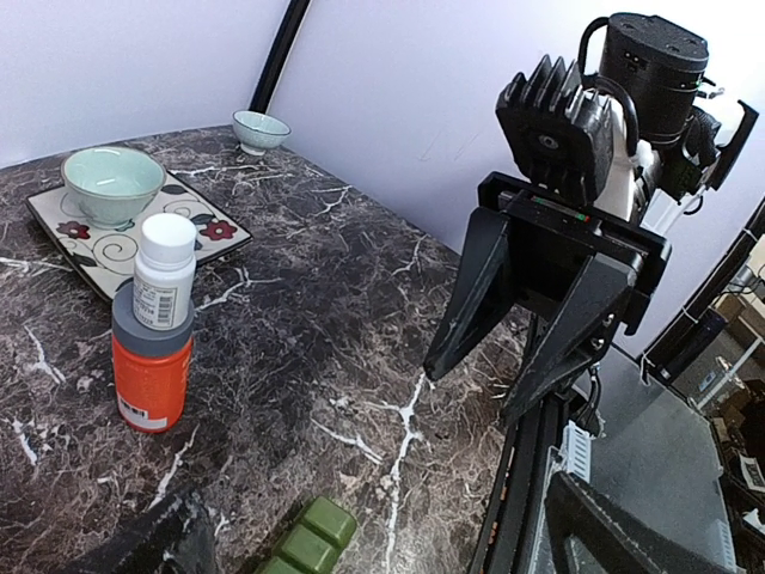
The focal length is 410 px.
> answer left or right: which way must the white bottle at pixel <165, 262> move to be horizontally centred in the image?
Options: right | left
right
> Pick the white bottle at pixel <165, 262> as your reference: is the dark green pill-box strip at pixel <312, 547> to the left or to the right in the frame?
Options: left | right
right
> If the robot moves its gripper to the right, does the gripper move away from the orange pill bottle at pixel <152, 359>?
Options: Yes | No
Yes
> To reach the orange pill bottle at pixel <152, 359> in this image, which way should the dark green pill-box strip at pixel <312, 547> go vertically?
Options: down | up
up
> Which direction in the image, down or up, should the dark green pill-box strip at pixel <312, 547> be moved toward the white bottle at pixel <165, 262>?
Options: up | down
up
